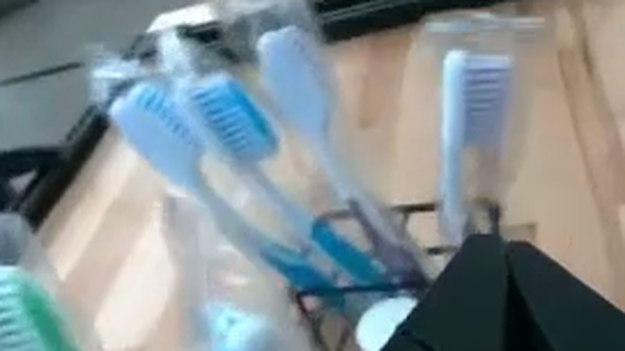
quick q: the spot at (343, 8) under 1.2 m from the cam? Return a boolean.

true

Who's closer to the camera, the spot at (394, 125) or the spot at (352, 72)?

the spot at (394, 125)

Compare the spot at (428, 72) with the spot at (460, 290): which one is closer to the camera?

the spot at (460, 290)

I need to know: is the spot at (421, 56) over 1 m from the camera? Return a boolean.

false

Let me know the depth of the spot at (584, 338). I need it in m.

about 0.07 m

I need the actual distance from the spot at (421, 56) to the spot at (352, 72), not the on-screen one. I need it in m.

about 0.06 m

